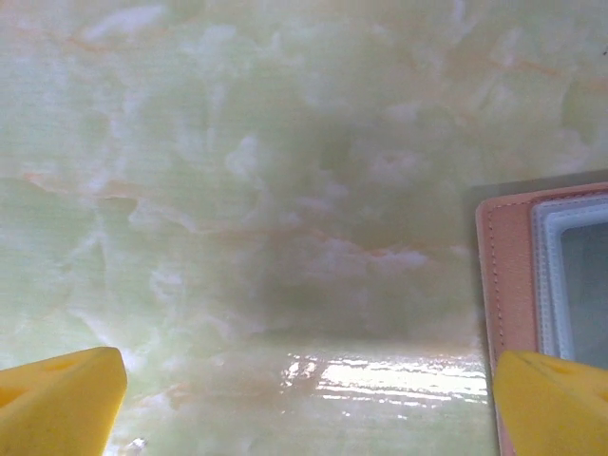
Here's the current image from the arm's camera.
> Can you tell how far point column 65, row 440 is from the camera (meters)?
Point column 65, row 440 sits about 0.073 m away.
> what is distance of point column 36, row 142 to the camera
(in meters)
Its depth is about 0.133 m.
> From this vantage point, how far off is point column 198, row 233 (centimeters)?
Maybe 13.1 cm.
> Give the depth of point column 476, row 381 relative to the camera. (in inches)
Its depth is about 5.0 in.
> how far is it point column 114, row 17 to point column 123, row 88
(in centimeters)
roughly 2.4 cm
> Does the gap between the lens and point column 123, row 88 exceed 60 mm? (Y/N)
Y
